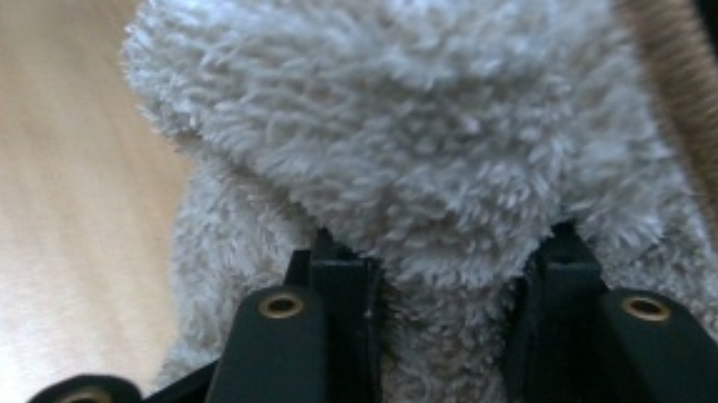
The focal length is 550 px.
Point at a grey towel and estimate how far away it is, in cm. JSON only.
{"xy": [399, 136], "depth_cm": 8.1}
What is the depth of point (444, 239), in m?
0.084
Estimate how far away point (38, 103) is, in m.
0.166
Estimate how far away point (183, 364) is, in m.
0.118
